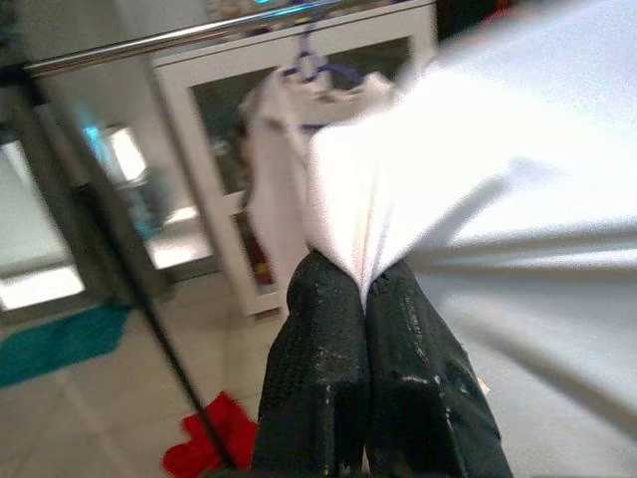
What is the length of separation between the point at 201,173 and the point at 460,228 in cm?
99.4

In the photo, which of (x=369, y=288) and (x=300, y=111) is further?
(x=300, y=111)

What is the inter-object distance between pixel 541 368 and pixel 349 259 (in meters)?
0.059

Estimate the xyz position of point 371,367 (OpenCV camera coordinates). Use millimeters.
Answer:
(8, 20, 64)

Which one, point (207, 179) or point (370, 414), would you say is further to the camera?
point (207, 179)

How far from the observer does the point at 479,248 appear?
98mm

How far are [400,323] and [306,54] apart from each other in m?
0.580

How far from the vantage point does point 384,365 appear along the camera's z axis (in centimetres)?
6.3

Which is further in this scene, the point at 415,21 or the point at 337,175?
the point at 415,21

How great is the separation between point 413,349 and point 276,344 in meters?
0.023

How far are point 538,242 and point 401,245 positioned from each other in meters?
0.036

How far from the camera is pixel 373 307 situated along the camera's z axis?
7.2 centimetres

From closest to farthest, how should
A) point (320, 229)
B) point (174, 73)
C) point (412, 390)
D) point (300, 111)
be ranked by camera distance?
point (412, 390) < point (320, 229) < point (300, 111) < point (174, 73)

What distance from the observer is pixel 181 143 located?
39.13 inches

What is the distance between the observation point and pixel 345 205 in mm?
88

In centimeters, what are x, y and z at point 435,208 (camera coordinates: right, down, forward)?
(2.8, -0.8, 10.1)

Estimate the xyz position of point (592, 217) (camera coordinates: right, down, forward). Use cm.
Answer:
(6.4, -0.5, 9.6)

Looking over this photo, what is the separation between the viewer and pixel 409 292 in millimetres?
72

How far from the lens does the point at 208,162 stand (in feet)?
3.283

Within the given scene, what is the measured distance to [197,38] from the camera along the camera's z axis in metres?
0.526

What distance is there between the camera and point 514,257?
98 millimetres

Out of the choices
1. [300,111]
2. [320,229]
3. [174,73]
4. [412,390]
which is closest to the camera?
[412,390]

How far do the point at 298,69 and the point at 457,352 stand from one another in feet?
1.899
